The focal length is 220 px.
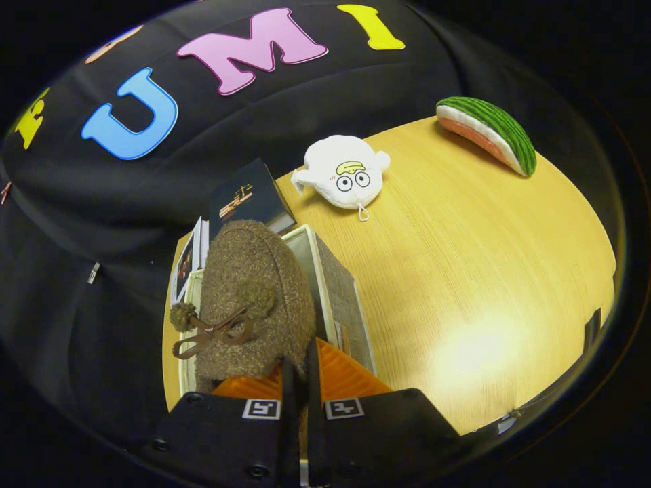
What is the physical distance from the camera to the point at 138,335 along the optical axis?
1.952 ft

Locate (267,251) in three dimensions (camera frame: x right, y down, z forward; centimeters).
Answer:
(-3.7, 0.6, 13.8)

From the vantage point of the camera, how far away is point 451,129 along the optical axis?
1.348 ft

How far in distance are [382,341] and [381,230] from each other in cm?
21.6

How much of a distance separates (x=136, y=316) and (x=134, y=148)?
76.7cm

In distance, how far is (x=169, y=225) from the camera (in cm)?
70.0

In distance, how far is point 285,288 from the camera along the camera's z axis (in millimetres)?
126

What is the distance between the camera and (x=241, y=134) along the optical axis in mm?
568

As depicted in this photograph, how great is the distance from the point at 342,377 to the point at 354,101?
783 mm

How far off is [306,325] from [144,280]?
993mm

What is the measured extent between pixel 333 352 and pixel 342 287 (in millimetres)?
122

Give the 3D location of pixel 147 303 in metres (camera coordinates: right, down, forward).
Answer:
(-0.785, 0.299, 0.721)

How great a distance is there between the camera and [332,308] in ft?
0.56

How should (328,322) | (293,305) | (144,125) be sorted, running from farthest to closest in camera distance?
(144,125)
(328,322)
(293,305)

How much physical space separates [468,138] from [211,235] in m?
0.61

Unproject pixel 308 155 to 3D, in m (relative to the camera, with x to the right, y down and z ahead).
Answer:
(-0.030, -0.210, 0.426)

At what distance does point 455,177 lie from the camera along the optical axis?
38.7 centimetres

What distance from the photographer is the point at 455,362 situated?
0.22 meters

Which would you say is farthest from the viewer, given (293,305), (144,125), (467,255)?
(144,125)

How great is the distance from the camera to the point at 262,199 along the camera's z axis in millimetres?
382

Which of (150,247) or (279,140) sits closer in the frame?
(279,140)

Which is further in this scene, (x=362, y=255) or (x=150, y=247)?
(x=150, y=247)

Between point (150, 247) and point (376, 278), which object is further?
point (150, 247)
